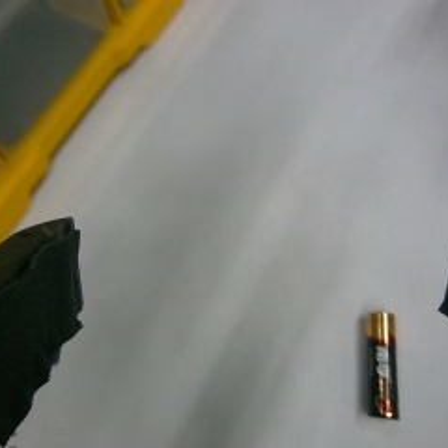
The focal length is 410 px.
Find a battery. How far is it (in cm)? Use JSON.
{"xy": [379, 376], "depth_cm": 19.0}
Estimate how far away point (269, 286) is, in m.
0.22
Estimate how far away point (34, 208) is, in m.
0.25
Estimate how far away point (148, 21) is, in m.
0.27
